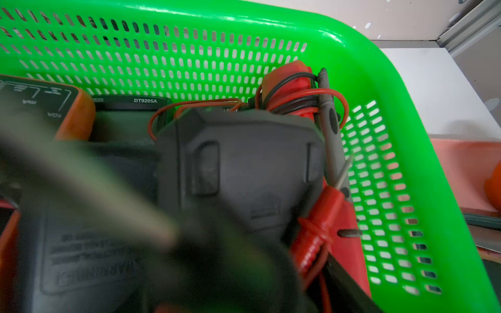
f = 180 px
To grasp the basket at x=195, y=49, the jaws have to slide left.
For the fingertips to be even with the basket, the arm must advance 11.1 cm.
